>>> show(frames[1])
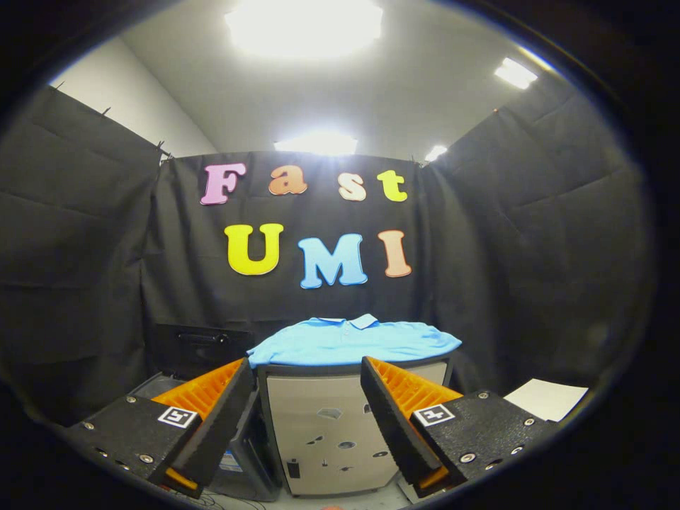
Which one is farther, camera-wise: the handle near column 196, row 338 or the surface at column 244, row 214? The surface at column 244, row 214 sits farther back.
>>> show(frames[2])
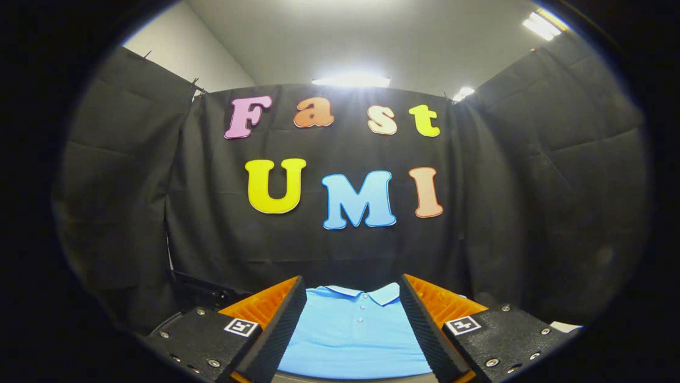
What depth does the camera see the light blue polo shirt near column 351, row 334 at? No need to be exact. It's about 242 mm away.
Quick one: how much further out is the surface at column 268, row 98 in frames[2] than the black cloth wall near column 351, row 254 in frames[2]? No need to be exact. 163 mm, approximately.
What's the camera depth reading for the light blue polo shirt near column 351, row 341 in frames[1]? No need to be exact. 490 mm.
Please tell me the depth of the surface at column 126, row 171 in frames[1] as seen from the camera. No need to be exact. I'd estimate 767 mm.
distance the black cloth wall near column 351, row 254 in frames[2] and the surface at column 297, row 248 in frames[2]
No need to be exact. About 266 mm, straight-line.
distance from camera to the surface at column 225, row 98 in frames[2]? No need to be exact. It's 1032 mm away.
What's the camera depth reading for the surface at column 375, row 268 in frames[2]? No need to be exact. Somewhere near 880 mm.
